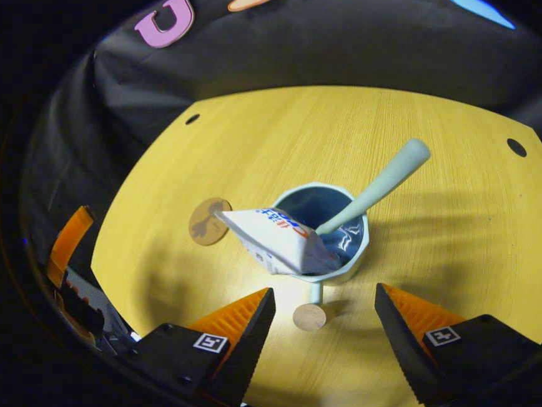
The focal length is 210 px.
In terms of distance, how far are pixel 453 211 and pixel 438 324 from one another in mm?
188

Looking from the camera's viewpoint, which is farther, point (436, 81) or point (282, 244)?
point (436, 81)

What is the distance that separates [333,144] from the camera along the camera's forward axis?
0.983ft

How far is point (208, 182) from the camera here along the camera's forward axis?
13.87 inches

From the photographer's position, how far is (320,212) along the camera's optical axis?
0.176 m

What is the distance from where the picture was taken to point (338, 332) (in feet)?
0.538

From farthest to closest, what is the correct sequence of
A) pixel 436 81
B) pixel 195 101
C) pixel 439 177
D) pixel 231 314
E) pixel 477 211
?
pixel 195 101 > pixel 436 81 > pixel 439 177 > pixel 477 211 > pixel 231 314

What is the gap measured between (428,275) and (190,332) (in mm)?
221

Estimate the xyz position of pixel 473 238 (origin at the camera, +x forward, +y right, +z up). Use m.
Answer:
(0.140, 0.230, -0.049)

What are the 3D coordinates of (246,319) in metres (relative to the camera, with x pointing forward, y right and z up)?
(0.101, -0.019, -0.076)

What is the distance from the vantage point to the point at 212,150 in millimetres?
410

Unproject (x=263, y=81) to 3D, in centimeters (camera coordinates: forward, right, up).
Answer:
(48.1, -4.8, 39.1)

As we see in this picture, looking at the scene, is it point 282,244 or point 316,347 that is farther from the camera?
point 316,347

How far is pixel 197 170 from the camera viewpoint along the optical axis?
387mm

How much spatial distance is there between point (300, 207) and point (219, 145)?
0.315m

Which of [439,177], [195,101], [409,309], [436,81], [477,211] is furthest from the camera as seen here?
[195,101]

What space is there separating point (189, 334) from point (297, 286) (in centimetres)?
15.7

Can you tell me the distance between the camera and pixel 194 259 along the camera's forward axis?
27.9cm

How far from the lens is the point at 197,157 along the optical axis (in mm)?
419

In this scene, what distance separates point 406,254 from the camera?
0.575 feet

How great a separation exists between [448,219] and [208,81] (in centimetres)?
73.9

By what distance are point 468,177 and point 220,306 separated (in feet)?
1.304

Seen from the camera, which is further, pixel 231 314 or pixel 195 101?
pixel 195 101
